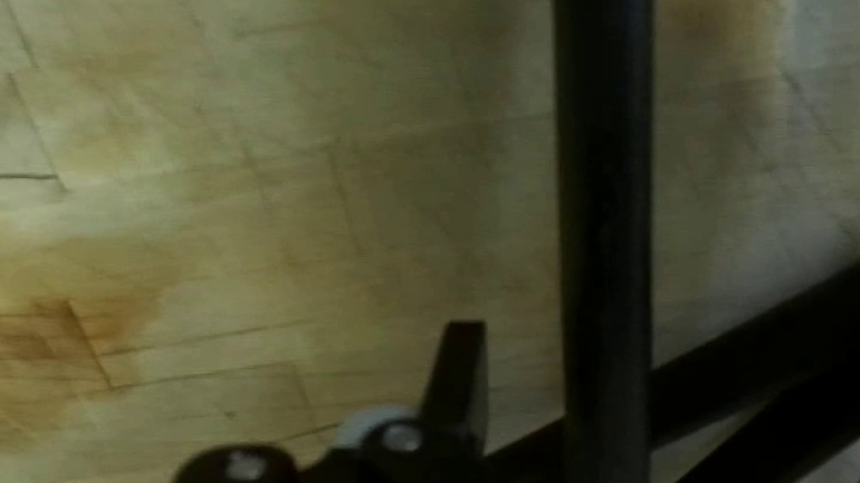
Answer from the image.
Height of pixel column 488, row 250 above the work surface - 0 millimetres.
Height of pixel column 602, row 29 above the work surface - 36 millimetres.
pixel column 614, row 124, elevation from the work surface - 39 millimetres.
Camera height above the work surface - 157 millimetres.
